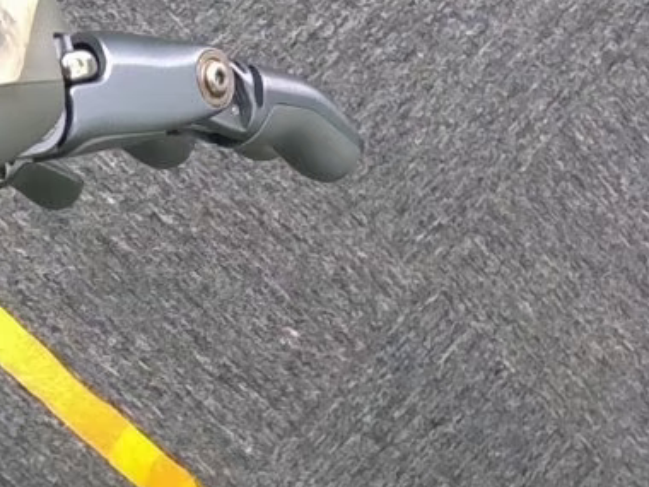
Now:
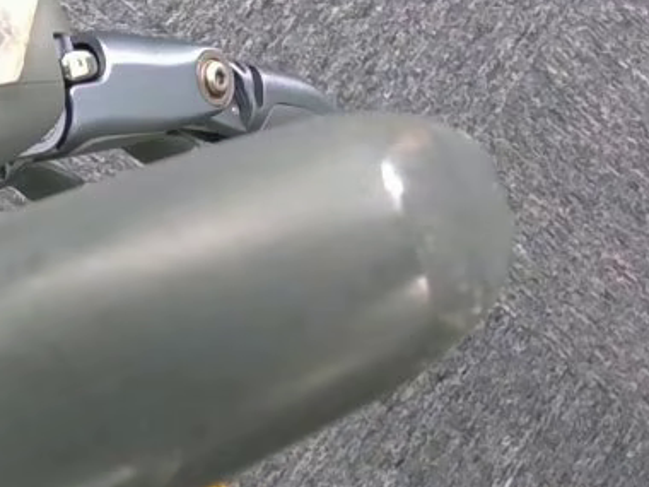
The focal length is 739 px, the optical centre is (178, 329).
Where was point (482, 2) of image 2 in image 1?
[520, 61]
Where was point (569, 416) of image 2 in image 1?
[553, 474]
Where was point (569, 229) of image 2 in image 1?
[576, 293]
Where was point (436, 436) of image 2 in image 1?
[424, 480]
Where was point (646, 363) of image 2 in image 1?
[632, 431]
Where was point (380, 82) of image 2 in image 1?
[412, 128]
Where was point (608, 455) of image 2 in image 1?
out of view
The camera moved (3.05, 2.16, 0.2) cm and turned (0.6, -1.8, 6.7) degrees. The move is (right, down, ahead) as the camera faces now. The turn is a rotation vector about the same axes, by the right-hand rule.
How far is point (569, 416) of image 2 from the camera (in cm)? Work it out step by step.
Match in image 1: (553, 474)
Lens distortion: small
Without the rotation = (553, 474) rotated by (-0.6, 1.8, -6.7) degrees = (599, 438)
Shift in x = 599 − 569 = 30 px
Pixels from centre = 599 − 178 = 421 px
Depth = (focal length × move right − pixels from centre × move ahead) / shift = (739 × 3.05 − 421 × 0.2) / 30 = (2253.95 − 84.2) / 30 = 2169.75 / 30 = 72.3 cm
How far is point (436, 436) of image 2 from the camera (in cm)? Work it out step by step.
Match in image 1: (424, 480)
Lens distortion: small
Without the rotation = (424, 480) rotated by (-0.6, 1.8, -6.7) degrees = (467, 458)
Shift in x = 467 − 436 = 31 px
Pixels from centre = 467 − 178 = 289 px
Depth = (focal length × move right − pixels from centre × move ahead) / shift = (739 × 3.05 − 289 × 0.2) / 31 = (2253.95 − 57.8) / 31 = 2196.15 / 31 = 70.8 cm
